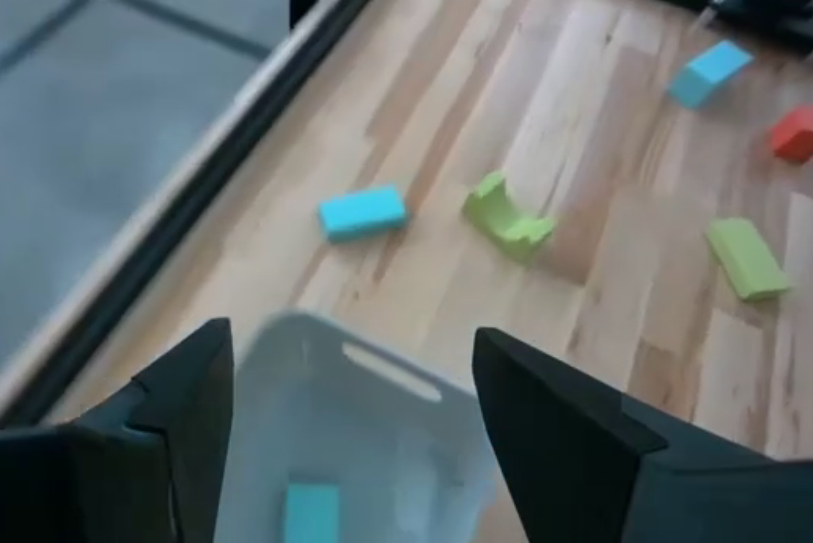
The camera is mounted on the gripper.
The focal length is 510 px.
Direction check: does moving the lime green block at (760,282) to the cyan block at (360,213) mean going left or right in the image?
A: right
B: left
B
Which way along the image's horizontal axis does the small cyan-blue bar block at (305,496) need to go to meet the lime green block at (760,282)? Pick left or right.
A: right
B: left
A
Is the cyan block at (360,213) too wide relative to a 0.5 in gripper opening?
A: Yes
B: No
A
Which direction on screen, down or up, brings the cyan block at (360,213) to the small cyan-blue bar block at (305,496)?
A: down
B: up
A
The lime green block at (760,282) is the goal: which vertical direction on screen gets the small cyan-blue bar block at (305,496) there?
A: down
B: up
B
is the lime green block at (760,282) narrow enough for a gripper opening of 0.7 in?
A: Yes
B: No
B
